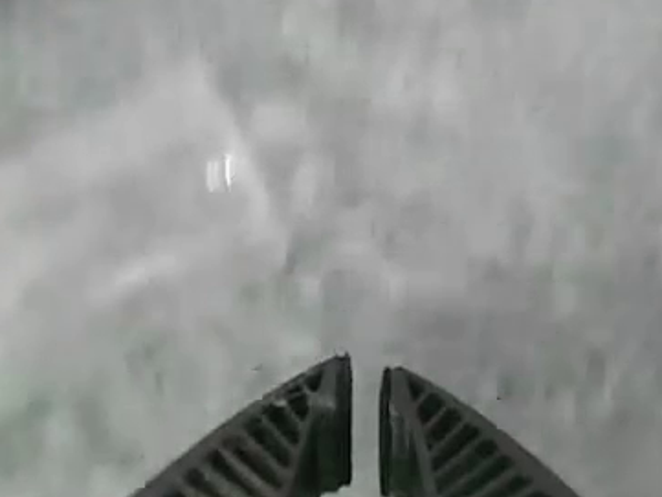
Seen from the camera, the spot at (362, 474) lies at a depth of 161 millimetres.
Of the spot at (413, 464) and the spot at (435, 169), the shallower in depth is the spot at (413, 464).
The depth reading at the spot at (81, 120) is 183 millimetres.
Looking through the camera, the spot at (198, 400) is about 166 millimetres away.
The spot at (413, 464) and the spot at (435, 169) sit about 80 millimetres from each other.
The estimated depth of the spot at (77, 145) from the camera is 181 millimetres.
